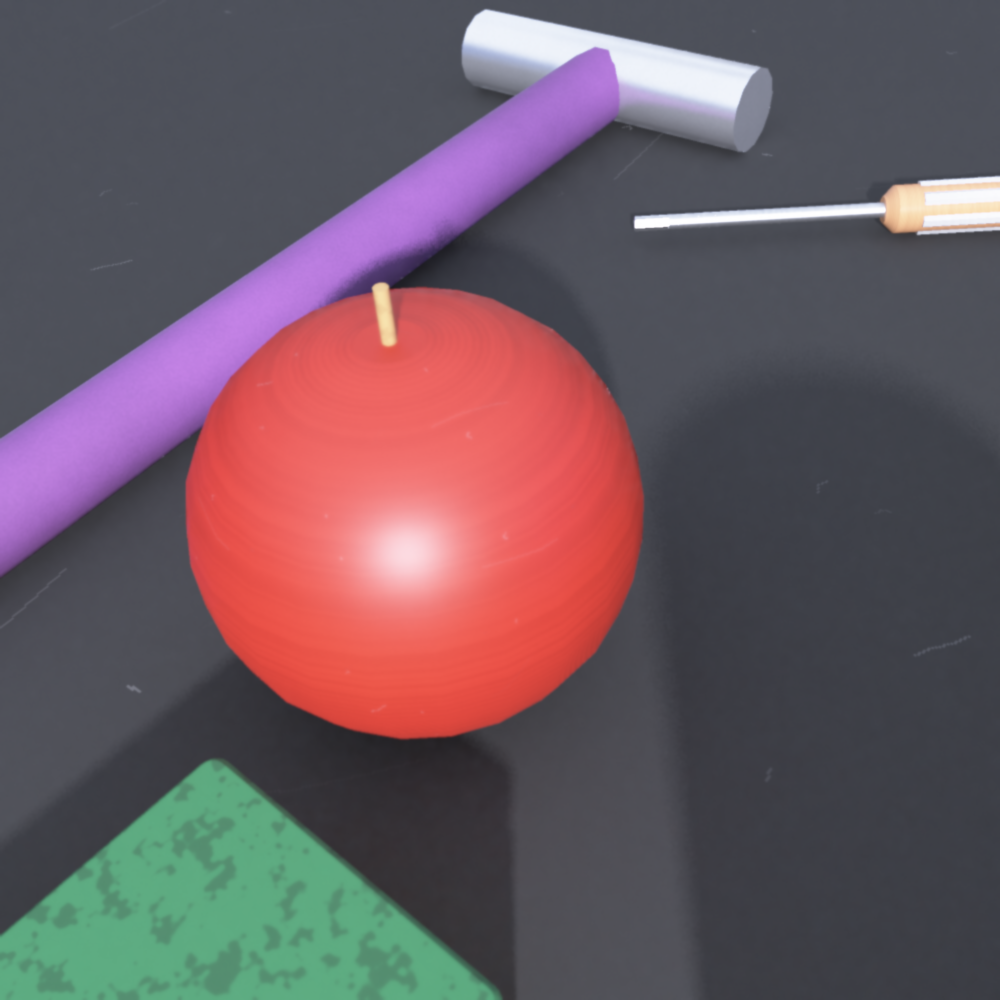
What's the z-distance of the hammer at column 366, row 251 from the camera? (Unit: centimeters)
31.1 centimeters
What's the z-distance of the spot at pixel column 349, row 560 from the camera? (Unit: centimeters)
17.1 centimeters
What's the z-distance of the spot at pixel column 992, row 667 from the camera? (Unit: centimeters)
22.2 centimeters
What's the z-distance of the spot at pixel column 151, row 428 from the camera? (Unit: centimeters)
26.8 centimeters
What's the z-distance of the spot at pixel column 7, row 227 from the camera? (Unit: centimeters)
37.7 centimeters
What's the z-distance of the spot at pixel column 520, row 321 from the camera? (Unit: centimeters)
19.6 centimeters
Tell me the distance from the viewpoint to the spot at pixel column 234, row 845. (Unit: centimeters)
16.7 centimeters
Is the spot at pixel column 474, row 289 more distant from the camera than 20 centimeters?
yep
